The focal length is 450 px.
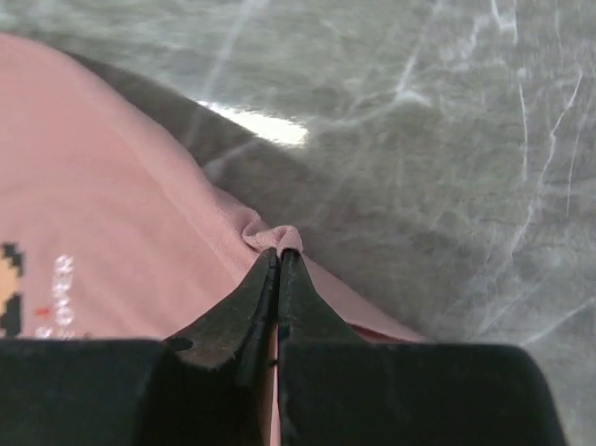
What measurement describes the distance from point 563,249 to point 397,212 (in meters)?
0.10

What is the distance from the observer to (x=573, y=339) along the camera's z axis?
0.27 m

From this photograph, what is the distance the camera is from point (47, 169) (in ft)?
1.13

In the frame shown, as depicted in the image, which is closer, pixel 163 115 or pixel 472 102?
pixel 472 102

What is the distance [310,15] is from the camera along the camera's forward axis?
11.35 inches

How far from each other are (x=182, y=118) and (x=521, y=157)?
0.738 ft

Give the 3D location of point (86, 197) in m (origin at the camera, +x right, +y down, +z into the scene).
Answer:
(-0.160, -0.019, 0.340)

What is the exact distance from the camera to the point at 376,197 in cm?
29.1

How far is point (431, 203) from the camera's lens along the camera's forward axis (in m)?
0.28

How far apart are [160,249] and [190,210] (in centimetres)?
4.6

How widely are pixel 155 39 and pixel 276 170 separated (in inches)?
5.10

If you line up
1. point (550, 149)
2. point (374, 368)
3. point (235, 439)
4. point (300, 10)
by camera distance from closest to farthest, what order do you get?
point (374, 368) < point (235, 439) < point (550, 149) < point (300, 10)

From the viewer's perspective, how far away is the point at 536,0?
0.26 meters

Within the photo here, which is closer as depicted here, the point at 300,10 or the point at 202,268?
the point at 300,10

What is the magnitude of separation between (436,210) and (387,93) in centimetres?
8.0

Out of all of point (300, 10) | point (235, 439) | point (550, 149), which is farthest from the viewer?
point (300, 10)

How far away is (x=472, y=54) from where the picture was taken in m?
0.27

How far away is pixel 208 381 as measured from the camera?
0.05 meters

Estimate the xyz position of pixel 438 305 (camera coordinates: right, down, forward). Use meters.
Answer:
(0.089, 0.052, 0.289)

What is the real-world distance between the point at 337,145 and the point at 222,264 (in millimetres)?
114

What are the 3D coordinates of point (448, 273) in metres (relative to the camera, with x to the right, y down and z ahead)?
(0.095, 0.032, 0.286)

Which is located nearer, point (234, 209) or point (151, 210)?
point (234, 209)

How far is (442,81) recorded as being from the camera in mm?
273
